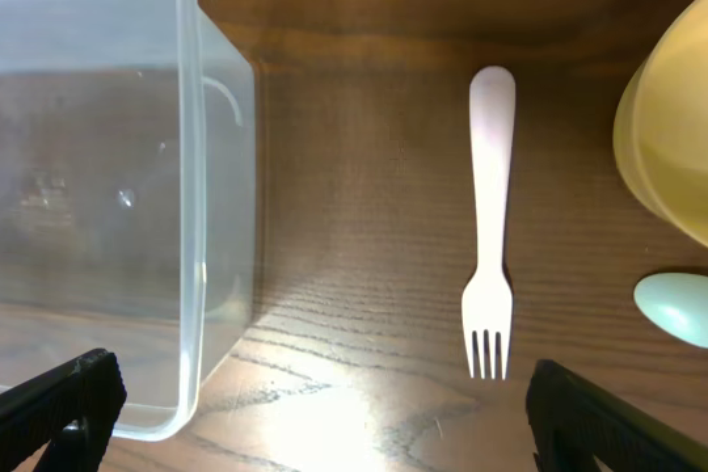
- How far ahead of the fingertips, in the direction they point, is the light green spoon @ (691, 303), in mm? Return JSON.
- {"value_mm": 101}
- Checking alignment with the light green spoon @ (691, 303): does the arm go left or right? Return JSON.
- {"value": "right"}
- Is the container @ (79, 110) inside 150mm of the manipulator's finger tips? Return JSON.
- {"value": false}
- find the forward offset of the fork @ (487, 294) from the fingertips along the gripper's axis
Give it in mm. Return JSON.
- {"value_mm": 121}
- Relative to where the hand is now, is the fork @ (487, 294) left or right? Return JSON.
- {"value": "right"}
